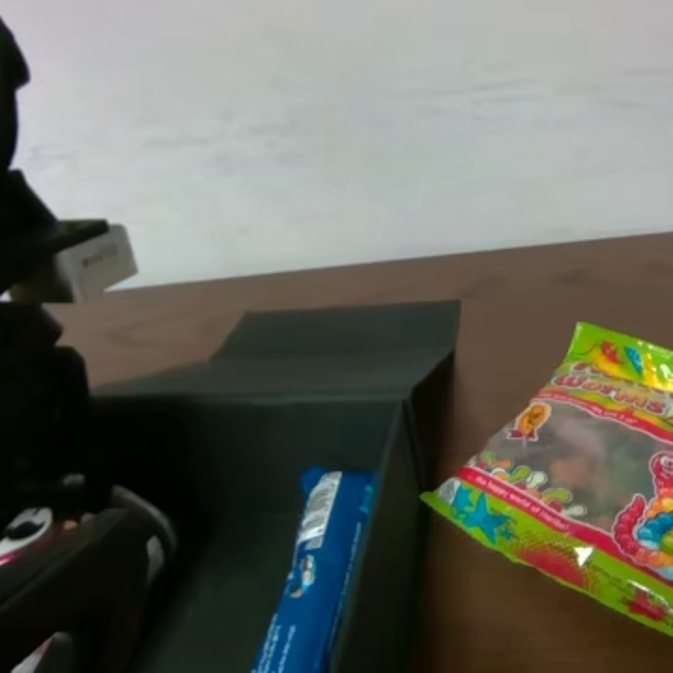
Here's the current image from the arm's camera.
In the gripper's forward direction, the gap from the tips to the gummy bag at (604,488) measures 6 in.
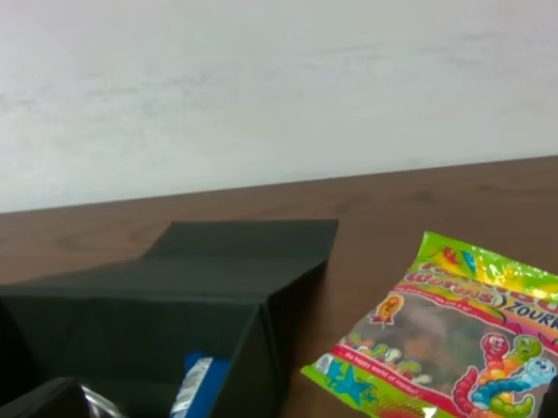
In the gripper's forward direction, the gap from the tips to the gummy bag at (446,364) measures 6 in.
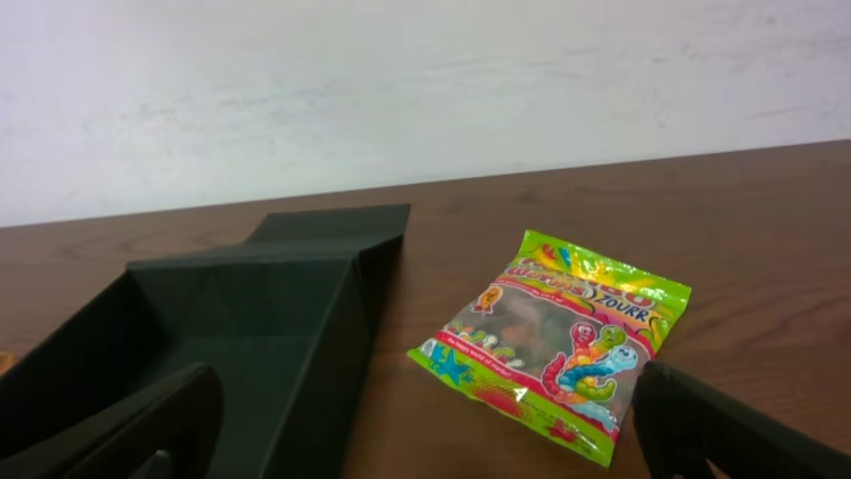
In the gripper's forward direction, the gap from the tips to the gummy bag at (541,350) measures 6 in.
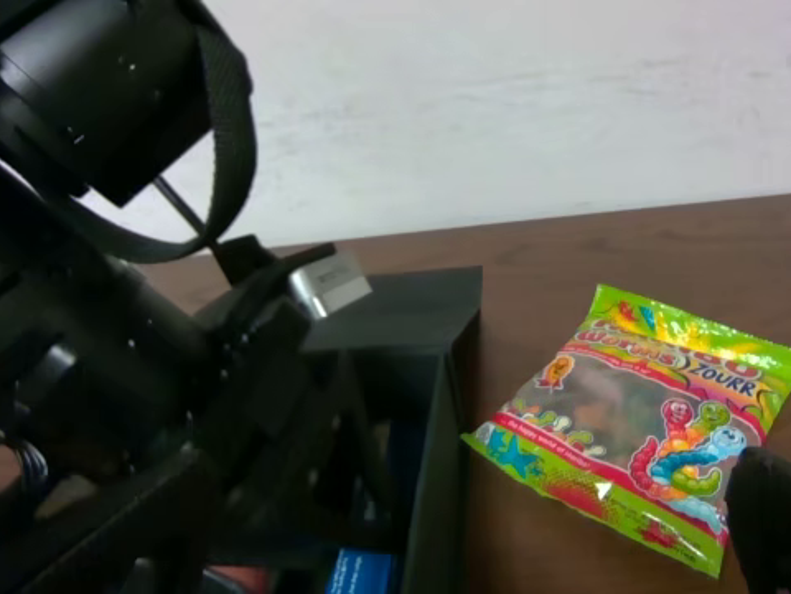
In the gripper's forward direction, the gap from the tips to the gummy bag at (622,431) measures 6 in.
